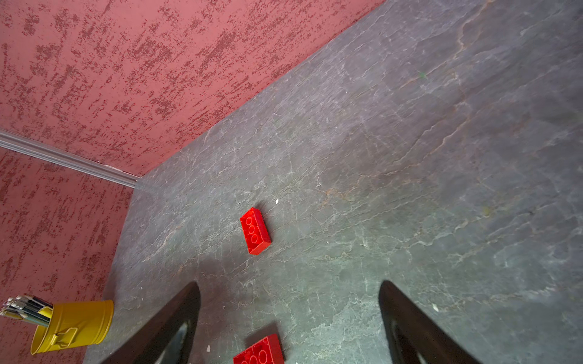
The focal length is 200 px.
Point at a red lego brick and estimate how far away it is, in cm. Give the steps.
Location: (256, 234)
Edge pixels: (248, 211), (261, 251)
Apparent size = √((261 - 248)² + (251 - 211)²) = 42 px
Actual size ≈ 6.9 cm
Depth = focal length × actual size / apparent size = 200 × 6.9 / 42 = 32.9 cm
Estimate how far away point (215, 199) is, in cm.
44.9
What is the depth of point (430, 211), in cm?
21.9
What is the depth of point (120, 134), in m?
0.604
